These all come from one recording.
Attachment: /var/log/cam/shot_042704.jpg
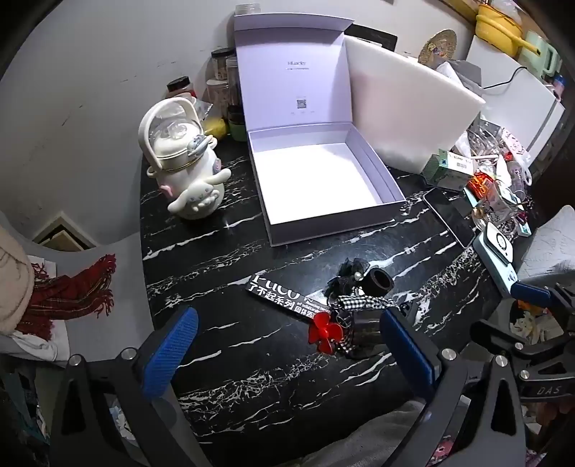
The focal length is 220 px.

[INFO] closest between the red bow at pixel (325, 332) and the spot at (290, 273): the red bow at pixel (325, 332)
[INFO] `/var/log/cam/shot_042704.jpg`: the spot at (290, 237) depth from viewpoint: 32.8 centimeters
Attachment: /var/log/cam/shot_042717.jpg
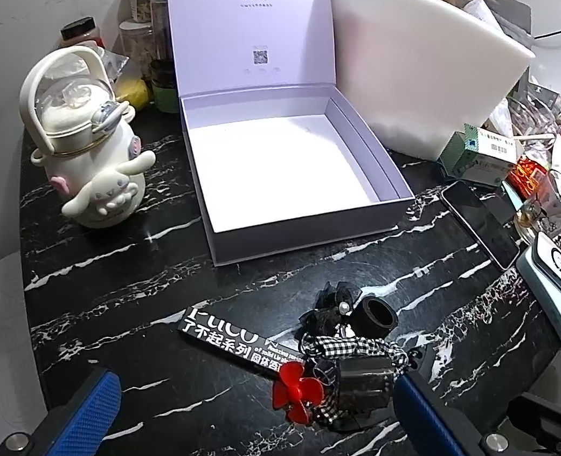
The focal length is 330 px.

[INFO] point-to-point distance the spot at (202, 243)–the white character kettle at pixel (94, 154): 14.8 centimeters
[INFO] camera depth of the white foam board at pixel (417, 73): 38.2 centimeters
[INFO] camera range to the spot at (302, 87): 44.6 centimeters
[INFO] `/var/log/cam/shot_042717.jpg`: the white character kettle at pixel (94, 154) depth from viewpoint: 25.4 centimeters
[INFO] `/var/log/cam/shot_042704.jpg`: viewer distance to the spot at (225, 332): 27.4 centimeters
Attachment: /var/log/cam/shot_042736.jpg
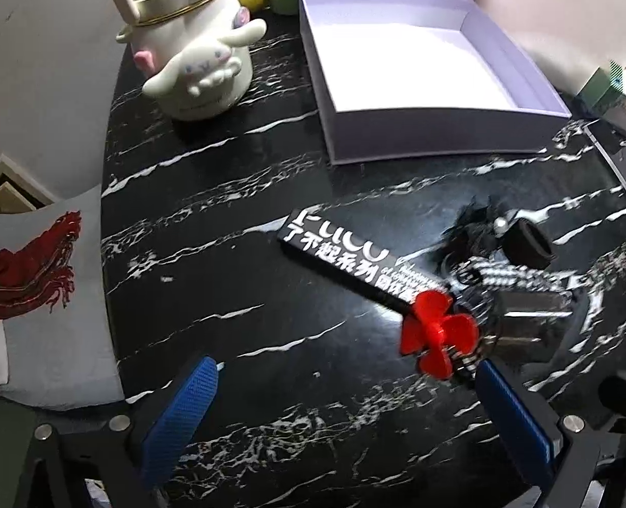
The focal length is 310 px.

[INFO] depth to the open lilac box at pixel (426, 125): 20.9 centimeters
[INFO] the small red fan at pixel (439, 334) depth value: 16.9 centimeters
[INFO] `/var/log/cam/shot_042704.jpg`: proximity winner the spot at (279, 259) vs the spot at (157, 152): the spot at (157, 152)
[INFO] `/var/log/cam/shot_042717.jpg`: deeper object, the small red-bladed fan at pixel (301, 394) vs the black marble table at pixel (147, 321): the black marble table
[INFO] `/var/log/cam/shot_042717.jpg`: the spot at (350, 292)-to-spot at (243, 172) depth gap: 9.9 centimeters
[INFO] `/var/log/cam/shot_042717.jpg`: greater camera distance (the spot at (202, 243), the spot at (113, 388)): the spot at (202, 243)
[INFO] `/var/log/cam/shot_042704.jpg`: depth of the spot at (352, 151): 44.1 centimeters
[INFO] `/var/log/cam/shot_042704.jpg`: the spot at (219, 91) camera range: 42.2 centimeters
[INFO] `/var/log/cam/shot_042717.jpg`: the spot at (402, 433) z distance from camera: 25.8 centimeters
